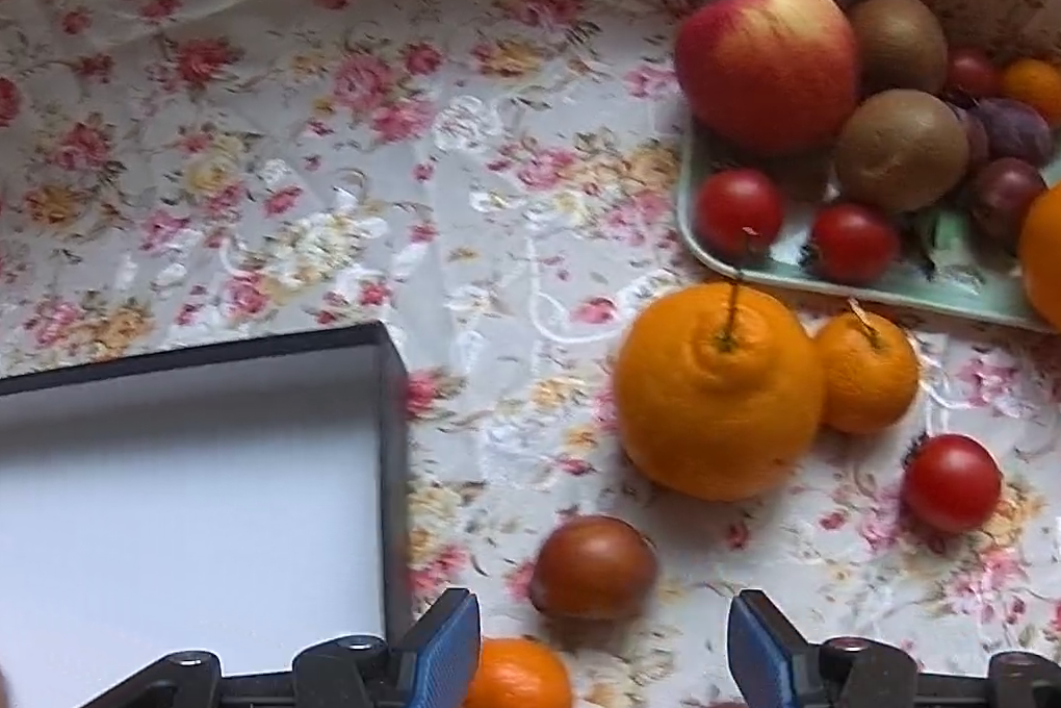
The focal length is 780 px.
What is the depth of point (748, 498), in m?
0.27
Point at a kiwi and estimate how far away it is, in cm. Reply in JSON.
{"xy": [903, 148], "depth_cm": 25.0}
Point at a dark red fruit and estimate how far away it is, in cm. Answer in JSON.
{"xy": [851, 243], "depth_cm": 27.4}
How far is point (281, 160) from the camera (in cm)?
32.4
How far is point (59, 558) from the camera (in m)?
0.25
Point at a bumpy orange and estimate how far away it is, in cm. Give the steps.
Position in the image: (718, 398)
Endpoints: (613, 378), (821, 406)
Apparent size = √((821 - 613)² + (406 - 378)²) = 210 px
Real size ≈ 6.3 cm
Distance = focal length · real size / apparent size = 780 · 6.3 / 210 = 23.4 cm
